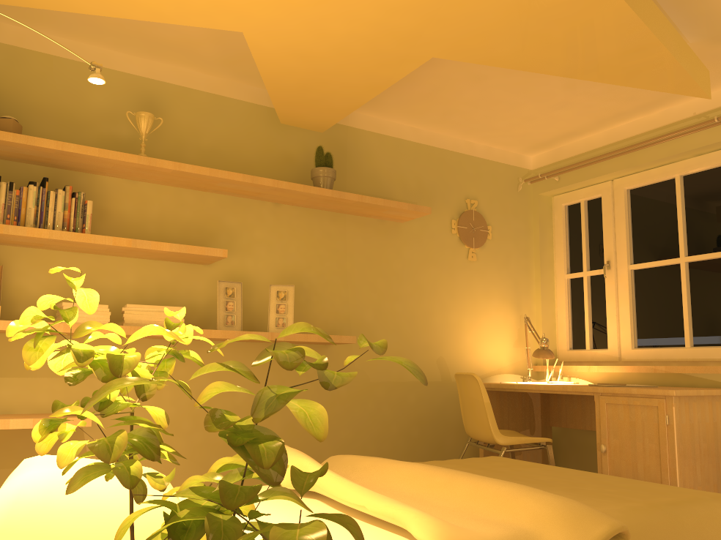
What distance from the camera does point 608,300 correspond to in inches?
172

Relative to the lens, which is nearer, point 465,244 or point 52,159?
point 52,159

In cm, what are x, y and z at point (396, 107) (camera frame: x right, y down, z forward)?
(22, -101, 402)

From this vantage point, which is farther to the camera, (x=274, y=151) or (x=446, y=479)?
(x=274, y=151)

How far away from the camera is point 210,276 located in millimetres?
3470

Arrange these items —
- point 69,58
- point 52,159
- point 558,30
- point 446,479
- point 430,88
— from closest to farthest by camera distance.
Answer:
point 446,479 → point 558,30 → point 52,159 → point 69,58 → point 430,88

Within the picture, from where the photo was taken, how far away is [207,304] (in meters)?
3.44

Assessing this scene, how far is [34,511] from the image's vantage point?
119 cm

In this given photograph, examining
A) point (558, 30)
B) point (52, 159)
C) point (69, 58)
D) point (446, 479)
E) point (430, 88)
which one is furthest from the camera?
point (430, 88)

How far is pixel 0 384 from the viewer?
2894 millimetres

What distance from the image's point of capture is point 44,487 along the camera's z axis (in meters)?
1.27

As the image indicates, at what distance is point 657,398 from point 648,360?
101 centimetres

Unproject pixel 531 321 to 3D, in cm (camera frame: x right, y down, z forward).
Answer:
(124, 37, 470)

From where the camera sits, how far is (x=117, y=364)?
2.81ft

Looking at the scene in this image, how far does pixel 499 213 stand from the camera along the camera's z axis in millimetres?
4663

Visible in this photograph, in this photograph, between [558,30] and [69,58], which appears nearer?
[558,30]

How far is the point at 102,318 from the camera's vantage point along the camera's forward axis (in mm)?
2891

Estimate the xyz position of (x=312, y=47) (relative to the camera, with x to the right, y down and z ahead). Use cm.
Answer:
(-20, -95, 278)

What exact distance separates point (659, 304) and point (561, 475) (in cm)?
214

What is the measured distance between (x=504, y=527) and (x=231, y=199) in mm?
2498

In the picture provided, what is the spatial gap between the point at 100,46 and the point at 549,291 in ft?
11.0

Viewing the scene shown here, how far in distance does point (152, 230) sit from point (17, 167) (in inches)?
26.5

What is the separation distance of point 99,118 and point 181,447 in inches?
67.4
